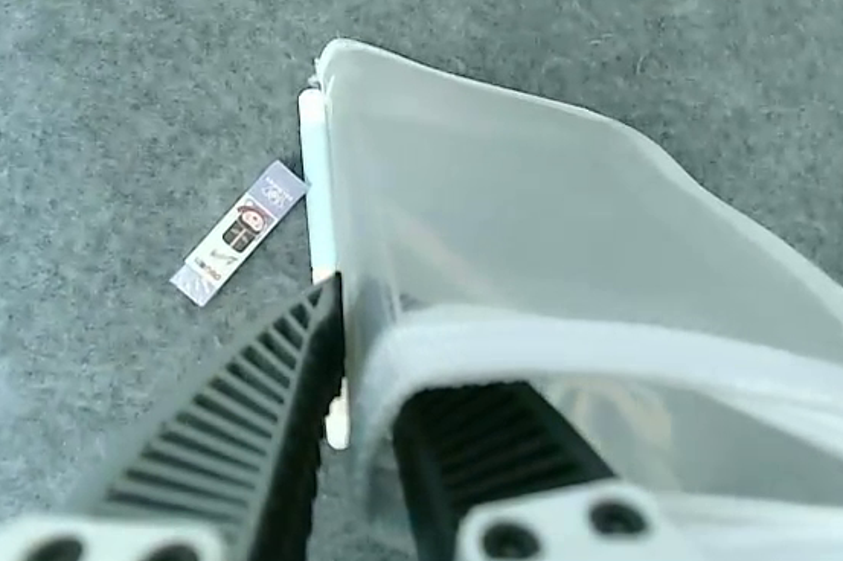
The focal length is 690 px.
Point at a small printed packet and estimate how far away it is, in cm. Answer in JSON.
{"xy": [276, 191], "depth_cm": 26.3}
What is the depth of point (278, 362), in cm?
10.5
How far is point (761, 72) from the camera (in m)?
0.30
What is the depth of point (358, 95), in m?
0.25
